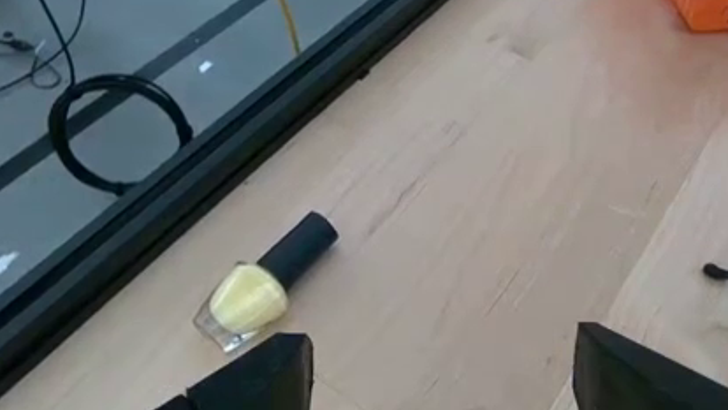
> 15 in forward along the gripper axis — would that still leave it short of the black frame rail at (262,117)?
no
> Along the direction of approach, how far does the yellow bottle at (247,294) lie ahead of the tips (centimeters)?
9.0 cm forward.
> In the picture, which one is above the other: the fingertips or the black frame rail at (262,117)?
In the picture, the black frame rail at (262,117) is above the fingertips.
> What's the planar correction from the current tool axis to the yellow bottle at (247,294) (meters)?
The in-plane displacement from the gripper axis to the yellow bottle at (247,294) amounts to 0.061 m left and 0.032 m down.
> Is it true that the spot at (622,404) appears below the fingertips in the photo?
Yes.
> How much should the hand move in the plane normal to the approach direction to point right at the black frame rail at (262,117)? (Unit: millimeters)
It's 67 mm left and 22 mm up in the gripper's frame.
